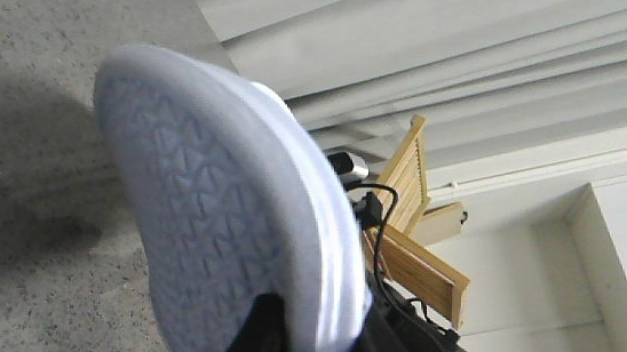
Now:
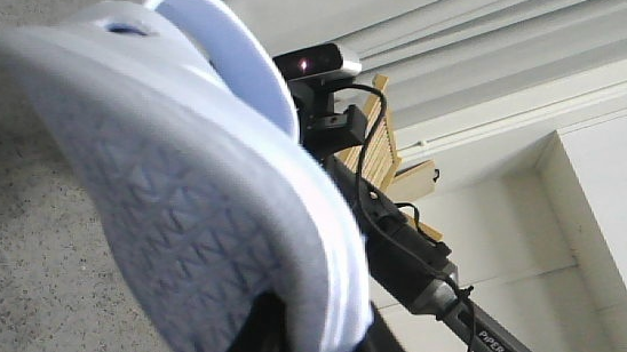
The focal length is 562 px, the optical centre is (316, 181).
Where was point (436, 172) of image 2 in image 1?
[464, 214]
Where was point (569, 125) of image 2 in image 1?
[604, 178]
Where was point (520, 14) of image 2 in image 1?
[563, 66]
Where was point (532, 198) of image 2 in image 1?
[560, 249]
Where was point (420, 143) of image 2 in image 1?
[451, 184]
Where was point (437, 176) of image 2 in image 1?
[465, 219]
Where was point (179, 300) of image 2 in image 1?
moved
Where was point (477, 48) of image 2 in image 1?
[517, 96]
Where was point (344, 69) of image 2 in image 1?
moved
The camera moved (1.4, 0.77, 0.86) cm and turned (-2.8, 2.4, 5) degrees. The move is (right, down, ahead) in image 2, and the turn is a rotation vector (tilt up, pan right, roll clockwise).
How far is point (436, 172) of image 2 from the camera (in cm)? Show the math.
Match in image 1: (464, 214)
Lens distortion: small
Without the rotation = (464, 214) rotated by (2.8, -2.4, -5) degrees = (440, 174)
Shift in x = 440 - 436 = 4 px, too small to triangulate
Depth by eye ≈ 169.7 cm
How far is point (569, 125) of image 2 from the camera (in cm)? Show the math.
Match in image 1: (604, 178)
Lens distortion: small
Without the rotation = (604, 178) rotated by (2.8, -2.4, -5) degrees = (573, 127)
Shift in x = 573 - 569 = 4 px, too small to triangulate
Depth by eye ≈ 155.3 cm
